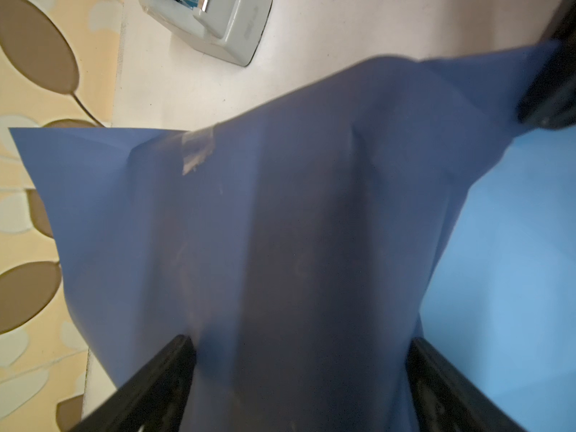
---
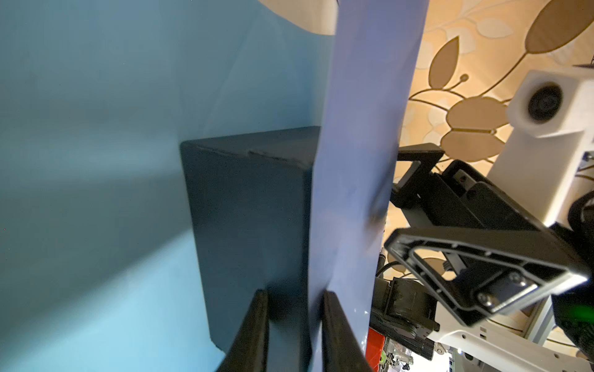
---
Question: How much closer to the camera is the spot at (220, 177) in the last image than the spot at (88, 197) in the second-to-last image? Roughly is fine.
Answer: 2 inches.

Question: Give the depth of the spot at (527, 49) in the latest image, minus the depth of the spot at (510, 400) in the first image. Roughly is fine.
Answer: 14 inches.

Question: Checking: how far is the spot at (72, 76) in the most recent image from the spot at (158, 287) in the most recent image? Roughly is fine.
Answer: Approx. 3 inches.

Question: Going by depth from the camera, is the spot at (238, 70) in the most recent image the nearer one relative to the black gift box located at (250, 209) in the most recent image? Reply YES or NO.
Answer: NO.

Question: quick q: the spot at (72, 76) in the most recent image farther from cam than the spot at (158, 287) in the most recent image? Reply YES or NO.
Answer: NO.

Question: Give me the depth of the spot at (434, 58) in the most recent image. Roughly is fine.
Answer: Approx. 21 inches.

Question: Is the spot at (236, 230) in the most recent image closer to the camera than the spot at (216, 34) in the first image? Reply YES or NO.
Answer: YES.

